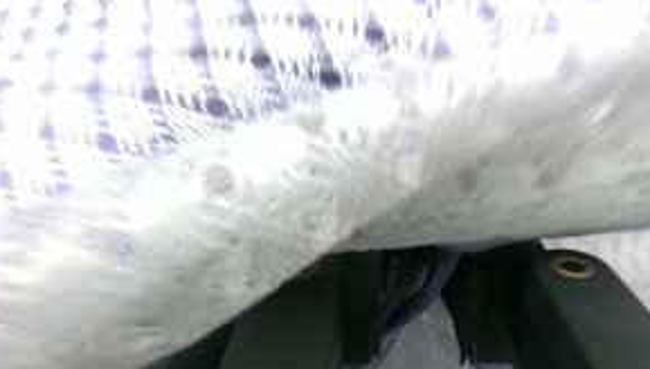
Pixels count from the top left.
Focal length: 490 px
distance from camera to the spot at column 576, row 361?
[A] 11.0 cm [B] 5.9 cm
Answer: B
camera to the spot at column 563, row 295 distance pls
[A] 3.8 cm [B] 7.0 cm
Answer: B
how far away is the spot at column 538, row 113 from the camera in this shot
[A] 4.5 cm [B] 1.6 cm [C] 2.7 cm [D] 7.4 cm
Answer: D
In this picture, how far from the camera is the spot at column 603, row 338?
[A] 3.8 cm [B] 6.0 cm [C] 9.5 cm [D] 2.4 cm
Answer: B
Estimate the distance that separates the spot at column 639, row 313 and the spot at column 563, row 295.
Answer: 1.1 cm
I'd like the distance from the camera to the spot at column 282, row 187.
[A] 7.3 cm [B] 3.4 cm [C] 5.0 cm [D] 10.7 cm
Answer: A
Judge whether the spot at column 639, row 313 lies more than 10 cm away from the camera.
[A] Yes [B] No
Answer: B
